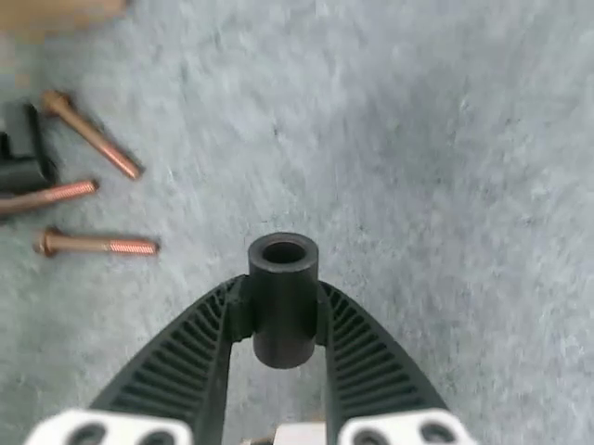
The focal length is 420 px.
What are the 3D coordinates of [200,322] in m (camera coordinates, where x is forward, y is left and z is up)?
(0.109, 0.028, -0.026)

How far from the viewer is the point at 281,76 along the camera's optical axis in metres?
0.269

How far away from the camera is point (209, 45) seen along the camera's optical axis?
272 millimetres

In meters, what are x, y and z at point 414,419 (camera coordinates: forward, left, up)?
(0.076, -0.020, -0.035)

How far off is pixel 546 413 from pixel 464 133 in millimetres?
178

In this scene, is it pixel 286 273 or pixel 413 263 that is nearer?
pixel 286 273

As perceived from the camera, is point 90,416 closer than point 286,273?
Yes

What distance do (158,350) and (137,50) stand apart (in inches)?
9.49

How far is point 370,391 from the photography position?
8.7 centimetres

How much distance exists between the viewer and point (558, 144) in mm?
261

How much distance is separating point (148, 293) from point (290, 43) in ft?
0.605

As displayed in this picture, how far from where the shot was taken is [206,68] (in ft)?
0.892

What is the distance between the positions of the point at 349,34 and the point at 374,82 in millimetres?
34

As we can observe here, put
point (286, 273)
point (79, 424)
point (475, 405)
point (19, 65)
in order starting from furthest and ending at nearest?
1. point (19, 65)
2. point (475, 405)
3. point (286, 273)
4. point (79, 424)

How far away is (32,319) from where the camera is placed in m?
0.271

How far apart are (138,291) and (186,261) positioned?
0.117 feet

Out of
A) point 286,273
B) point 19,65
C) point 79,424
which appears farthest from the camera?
point 19,65

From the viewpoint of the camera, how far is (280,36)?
270mm

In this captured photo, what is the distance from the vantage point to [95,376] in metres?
0.268

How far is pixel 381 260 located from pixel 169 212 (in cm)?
13.9

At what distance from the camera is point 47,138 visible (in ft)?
0.904

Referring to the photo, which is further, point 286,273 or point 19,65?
point 19,65

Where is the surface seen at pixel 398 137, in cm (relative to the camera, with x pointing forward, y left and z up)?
(26.5, -5.9, 5.4)
